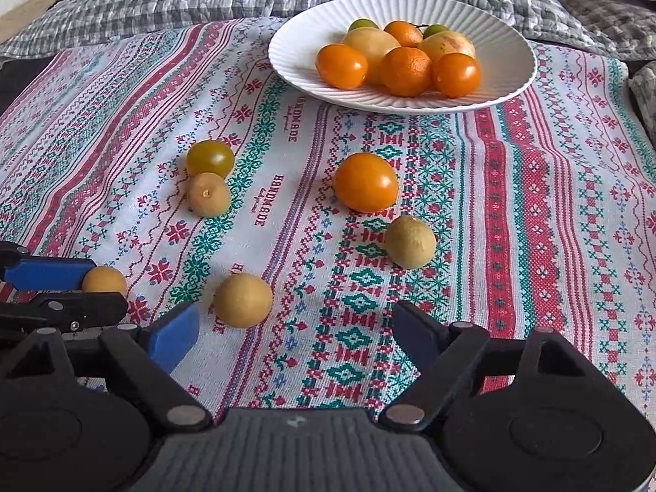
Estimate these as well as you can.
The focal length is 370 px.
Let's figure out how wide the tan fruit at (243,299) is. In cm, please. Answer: 2.8 cm
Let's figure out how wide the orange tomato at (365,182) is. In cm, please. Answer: 3.7 cm
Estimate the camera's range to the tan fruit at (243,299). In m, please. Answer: 0.165 m
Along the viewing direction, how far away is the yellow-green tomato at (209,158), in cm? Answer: 23.2 cm
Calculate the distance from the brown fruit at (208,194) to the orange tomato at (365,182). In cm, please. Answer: 9.1 cm
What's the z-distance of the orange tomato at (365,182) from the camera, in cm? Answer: 19.6 cm
